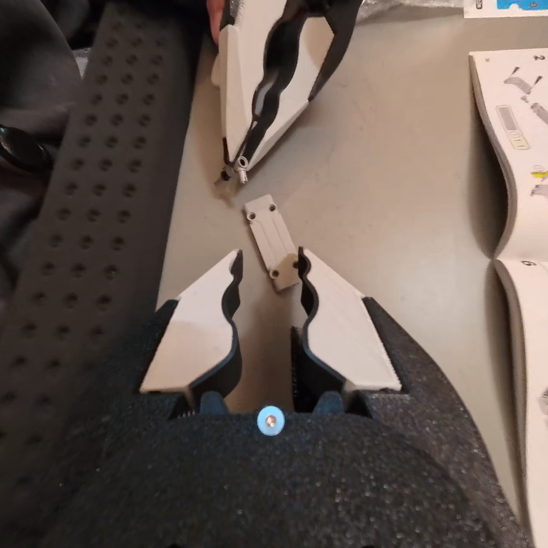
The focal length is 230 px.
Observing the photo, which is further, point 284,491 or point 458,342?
point 458,342

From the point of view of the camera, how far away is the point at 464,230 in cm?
16.2

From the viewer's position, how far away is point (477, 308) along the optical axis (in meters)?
0.150

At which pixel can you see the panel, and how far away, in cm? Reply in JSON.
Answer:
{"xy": [271, 238], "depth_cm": 17.4}

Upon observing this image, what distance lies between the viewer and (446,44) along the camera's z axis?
0.198m

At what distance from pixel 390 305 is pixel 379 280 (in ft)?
0.060

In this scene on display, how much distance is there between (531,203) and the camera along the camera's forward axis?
139 millimetres

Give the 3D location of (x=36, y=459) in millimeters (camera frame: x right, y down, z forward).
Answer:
(-141, 110, 136)

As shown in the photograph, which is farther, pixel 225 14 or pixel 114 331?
pixel 114 331

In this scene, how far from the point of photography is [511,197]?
0.475 feet

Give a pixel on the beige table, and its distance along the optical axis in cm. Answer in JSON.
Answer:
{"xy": [385, 177], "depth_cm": 17.7}

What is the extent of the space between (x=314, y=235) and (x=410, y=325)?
0.293 ft

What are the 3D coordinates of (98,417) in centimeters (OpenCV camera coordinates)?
(-4.2, 3.5, 5.6)

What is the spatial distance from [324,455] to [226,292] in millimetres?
65

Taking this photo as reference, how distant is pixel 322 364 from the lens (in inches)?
2.68

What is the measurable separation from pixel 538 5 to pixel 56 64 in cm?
43.8

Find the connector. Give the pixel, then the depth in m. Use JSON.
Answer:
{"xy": [242, 166], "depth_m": 0.152}

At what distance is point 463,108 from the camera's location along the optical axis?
18.3 cm

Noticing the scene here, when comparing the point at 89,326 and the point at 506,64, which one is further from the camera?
the point at 506,64

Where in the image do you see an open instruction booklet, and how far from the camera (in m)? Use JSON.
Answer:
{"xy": [522, 177], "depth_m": 0.143}

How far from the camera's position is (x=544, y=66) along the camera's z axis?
0.177 metres
